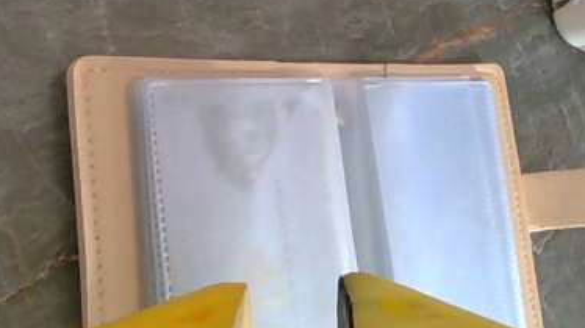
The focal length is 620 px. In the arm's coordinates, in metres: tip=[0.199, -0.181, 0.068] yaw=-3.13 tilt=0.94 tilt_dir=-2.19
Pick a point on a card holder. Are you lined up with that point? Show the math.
Card holder: pixel (108, 191)
Spot straight below the gripper: (153, 291)
Offset right in the image: about -0.011 m
Offset up in the image: about 0.021 m
Image right, in the arm's axes = (cos(yaw), sin(yaw)) = (cos(-3.13), sin(-3.13)) = (-1.000, -0.012)
Image up, in the arm's axes = (-sin(yaw), cos(yaw)) = (0.012, -1.000)
Move = offset right * image right + offset up * image up = -0.011 * (-1.000, -0.012) + 0.021 * (0.012, -1.000) = (0.011, -0.021) m
Target = tip + move = (0.199, -0.181) + (0.011, -0.021) = (0.210, -0.202) m
Distance to move = sqrt(0.011^2 + (-0.021)^2) = 0.024 m
Lined up (within 0.02 m)? 0.024 >= 0.02, so no
